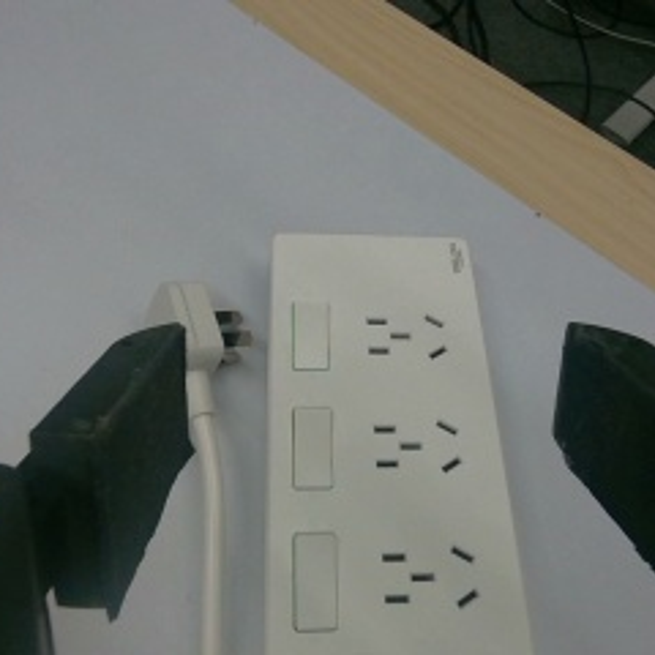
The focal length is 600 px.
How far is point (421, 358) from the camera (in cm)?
22.9
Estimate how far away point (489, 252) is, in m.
0.284
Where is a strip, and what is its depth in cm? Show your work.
Position in the image: (397, 451)
Edge pixels: (268, 444), (498, 444)
Apparent size = 498 - 268 = 230 px
Real size: about 8.3 cm
Distance from the camera = focal length * real size / apparent size = 600 * 8.3 / 230 = 21.7 cm
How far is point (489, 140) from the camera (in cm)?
34.5
